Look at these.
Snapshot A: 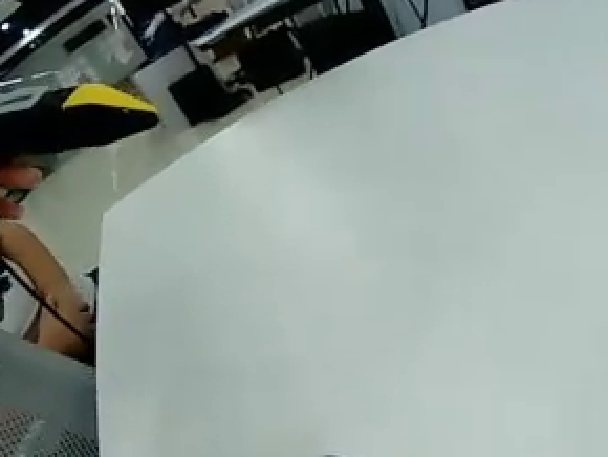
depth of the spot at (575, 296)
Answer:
about 14.9 centimeters
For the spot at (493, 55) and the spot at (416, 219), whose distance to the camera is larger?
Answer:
the spot at (493, 55)
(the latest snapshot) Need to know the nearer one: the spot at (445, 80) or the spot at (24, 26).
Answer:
the spot at (445, 80)
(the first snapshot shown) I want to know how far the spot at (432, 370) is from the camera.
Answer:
about 15.1 centimeters
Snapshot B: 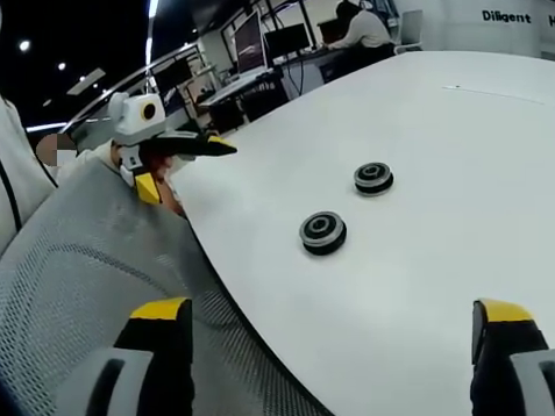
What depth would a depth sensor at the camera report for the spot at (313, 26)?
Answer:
about 343.4 centimeters
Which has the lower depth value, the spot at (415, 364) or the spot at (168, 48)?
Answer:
the spot at (415, 364)
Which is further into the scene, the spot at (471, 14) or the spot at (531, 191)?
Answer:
the spot at (471, 14)
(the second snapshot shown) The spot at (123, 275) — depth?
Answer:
about 18.8 centimeters
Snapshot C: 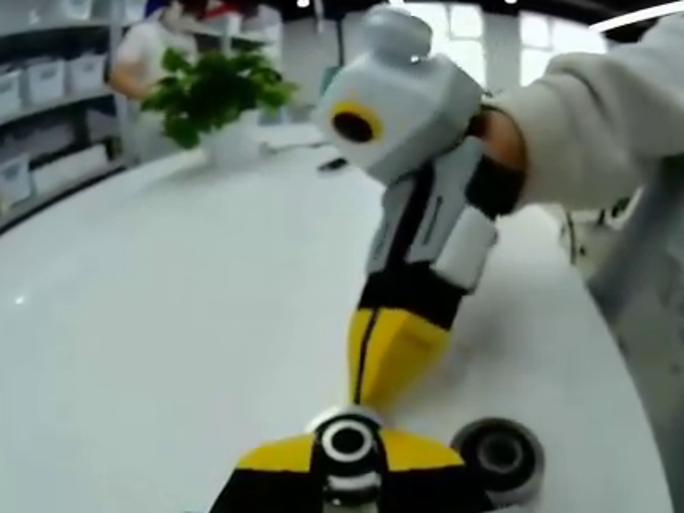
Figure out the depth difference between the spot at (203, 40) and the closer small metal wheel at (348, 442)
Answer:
about 272.9 centimeters
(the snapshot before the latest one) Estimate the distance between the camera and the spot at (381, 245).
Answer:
about 20.0 centimeters
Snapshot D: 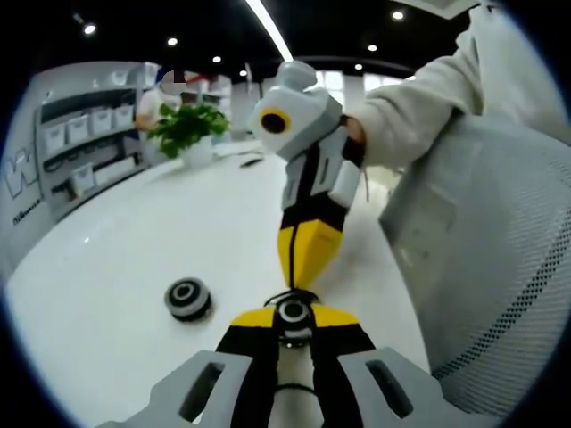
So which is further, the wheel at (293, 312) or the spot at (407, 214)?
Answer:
the spot at (407, 214)
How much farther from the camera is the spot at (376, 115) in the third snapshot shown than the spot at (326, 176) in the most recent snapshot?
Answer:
2.2 centimeters
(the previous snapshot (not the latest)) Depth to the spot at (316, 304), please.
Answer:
about 23.6 centimeters
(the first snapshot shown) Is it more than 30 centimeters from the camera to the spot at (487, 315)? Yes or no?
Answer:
no
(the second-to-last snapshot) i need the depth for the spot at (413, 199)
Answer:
about 17.3 centimeters
